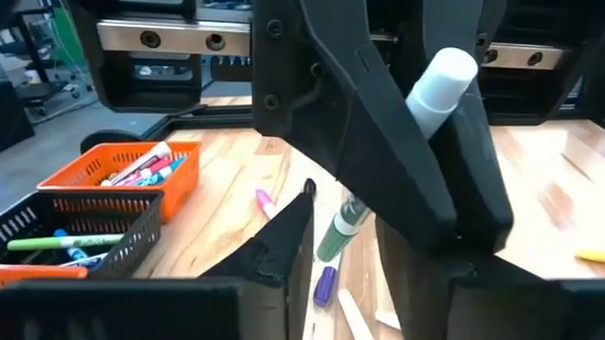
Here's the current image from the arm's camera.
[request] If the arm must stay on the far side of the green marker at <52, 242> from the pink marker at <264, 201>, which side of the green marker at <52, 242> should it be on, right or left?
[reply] left
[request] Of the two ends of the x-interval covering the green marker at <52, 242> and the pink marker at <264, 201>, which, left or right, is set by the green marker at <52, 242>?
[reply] left
